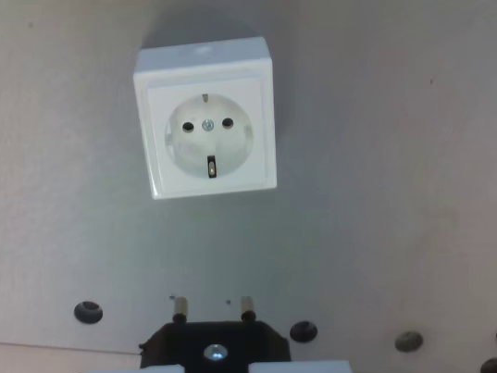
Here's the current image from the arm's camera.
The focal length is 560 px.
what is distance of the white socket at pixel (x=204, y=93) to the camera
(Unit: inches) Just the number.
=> 9.6
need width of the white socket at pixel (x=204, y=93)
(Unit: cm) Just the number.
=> 5.9
